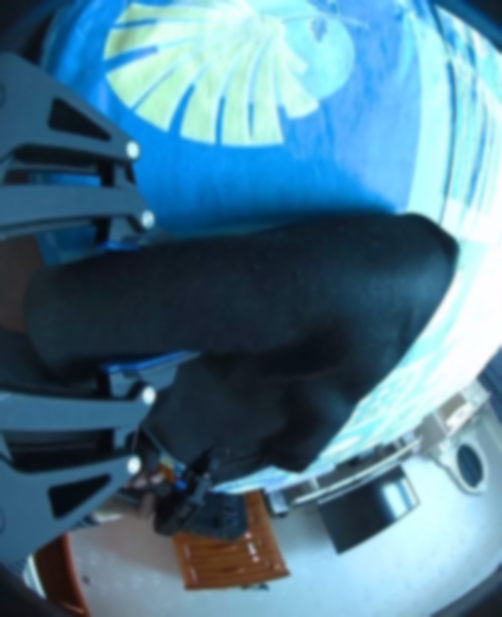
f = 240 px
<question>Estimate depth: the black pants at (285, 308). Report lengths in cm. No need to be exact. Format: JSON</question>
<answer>{"estimate_cm": 9}</answer>
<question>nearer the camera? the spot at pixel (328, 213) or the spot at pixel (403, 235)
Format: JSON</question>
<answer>{"estimate": "spot at pixel (403, 235)"}</answer>
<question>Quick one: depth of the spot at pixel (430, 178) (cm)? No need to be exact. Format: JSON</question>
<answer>{"estimate_cm": 13}</answer>
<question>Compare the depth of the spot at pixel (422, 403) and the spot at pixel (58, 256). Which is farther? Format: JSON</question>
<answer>{"estimate": "spot at pixel (422, 403)"}</answer>
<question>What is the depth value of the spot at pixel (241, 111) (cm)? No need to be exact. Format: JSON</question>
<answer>{"estimate_cm": 9}</answer>
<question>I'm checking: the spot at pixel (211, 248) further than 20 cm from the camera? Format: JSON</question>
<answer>{"estimate": false}</answer>
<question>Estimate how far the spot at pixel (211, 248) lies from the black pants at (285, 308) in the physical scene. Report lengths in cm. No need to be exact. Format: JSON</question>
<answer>{"estimate_cm": 3}</answer>
